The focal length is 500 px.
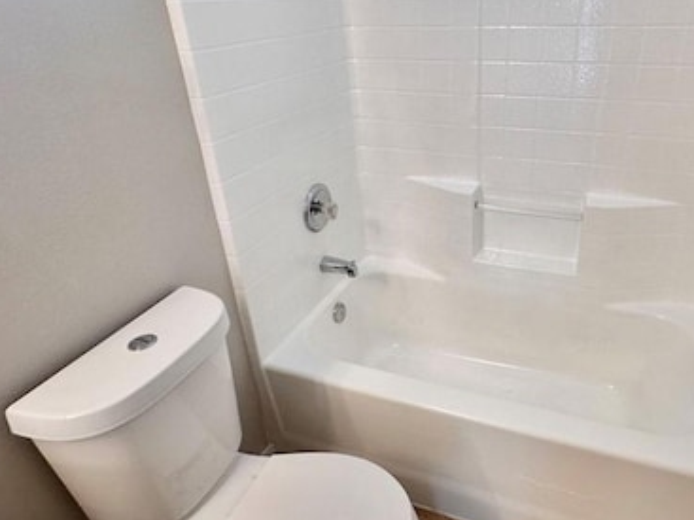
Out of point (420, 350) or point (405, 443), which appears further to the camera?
point (420, 350)

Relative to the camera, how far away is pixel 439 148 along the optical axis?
167 centimetres

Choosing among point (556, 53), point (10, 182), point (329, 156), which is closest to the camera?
point (10, 182)

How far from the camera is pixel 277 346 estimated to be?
154 cm

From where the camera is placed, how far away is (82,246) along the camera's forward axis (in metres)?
1.04

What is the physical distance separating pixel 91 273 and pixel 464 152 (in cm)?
112

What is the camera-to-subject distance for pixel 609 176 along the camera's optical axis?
4.75ft

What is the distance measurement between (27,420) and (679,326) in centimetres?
164

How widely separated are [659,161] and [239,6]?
1.23 metres

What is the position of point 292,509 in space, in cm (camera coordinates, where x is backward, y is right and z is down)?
(-111, -10, 52)

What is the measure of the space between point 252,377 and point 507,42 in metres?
1.25

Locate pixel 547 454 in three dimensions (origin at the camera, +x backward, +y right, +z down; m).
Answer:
(-1.17, 0.49, 0.47)

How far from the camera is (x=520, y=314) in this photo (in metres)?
1.72

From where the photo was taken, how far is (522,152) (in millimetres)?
1547

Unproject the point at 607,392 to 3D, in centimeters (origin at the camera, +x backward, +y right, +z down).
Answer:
(-161, 90, 45)

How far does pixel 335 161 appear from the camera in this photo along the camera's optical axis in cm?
170

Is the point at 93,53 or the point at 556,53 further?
the point at 556,53

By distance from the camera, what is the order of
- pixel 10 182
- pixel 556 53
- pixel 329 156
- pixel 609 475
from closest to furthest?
1. pixel 10 182
2. pixel 609 475
3. pixel 556 53
4. pixel 329 156

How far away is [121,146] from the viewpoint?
1.07 m

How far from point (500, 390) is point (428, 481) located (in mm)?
452

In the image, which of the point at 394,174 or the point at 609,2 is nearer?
the point at 609,2

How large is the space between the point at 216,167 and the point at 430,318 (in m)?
1.01

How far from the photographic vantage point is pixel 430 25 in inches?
58.8
